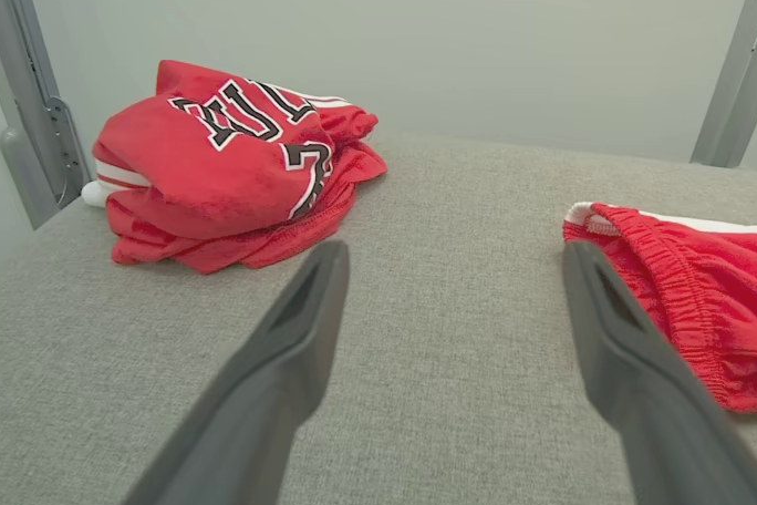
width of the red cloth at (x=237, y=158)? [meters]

about 0.156 m

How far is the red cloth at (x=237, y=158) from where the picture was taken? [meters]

about 0.290 m

